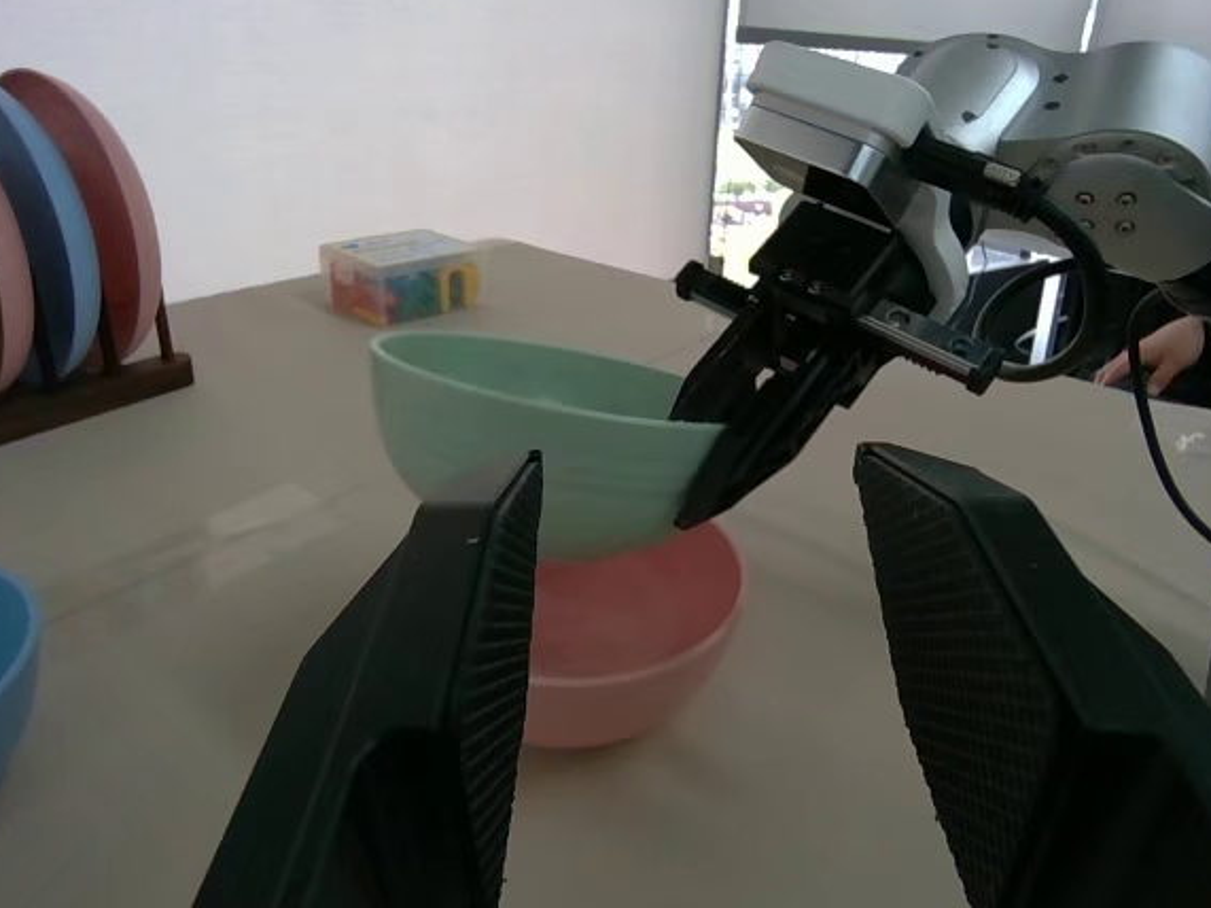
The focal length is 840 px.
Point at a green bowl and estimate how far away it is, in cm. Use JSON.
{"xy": [633, 493], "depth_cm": 25.3}
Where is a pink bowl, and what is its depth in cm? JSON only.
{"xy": [603, 679], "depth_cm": 25.3}
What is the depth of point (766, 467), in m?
0.259
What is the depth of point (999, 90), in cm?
26.9
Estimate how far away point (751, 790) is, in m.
0.282
